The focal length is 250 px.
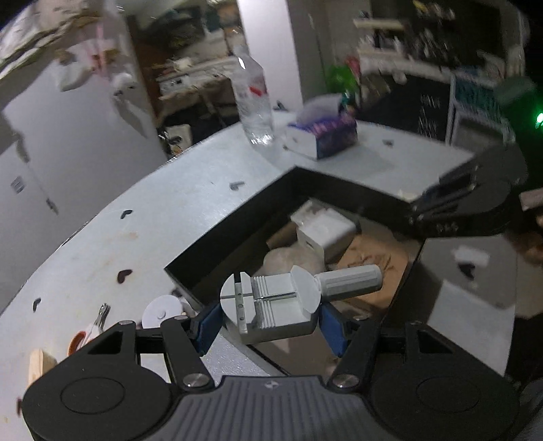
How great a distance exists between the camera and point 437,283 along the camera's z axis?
22.6 cm

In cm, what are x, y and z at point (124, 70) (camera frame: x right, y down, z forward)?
(-59.9, -72.8, 72.1)

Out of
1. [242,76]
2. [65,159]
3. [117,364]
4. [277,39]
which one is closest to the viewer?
[117,364]

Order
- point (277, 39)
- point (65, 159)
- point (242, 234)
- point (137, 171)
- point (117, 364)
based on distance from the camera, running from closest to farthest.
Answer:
point (117, 364) < point (242, 234) < point (65, 159) < point (137, 171) < point (277, 39)

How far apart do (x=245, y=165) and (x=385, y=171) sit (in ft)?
0.83

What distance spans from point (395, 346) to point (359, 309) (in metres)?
0.14

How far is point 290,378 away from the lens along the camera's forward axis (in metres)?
0.06

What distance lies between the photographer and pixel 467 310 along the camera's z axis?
0.20 meters

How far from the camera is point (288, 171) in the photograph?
11.38 inches

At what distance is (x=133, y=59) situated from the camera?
2.454 ft

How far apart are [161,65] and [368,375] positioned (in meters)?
3.40

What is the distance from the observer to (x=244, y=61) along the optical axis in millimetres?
405

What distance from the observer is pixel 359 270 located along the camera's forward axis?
0.492 feet

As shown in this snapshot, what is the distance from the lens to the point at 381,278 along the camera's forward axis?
0.15m

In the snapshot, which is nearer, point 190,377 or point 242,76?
point 190,377

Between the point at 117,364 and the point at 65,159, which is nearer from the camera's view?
the point at 117,364

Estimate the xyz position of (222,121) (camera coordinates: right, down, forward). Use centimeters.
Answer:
(-23.4, -60.7, 110.2)

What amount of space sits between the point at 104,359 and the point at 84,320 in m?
0.29

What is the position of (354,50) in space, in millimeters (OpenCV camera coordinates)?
(647, -1523, 1436)

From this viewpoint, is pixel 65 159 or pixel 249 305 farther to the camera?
pixel 65 159

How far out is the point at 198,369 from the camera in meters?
0.07

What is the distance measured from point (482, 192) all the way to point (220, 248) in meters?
0.24

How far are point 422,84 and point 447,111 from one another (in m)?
0.21
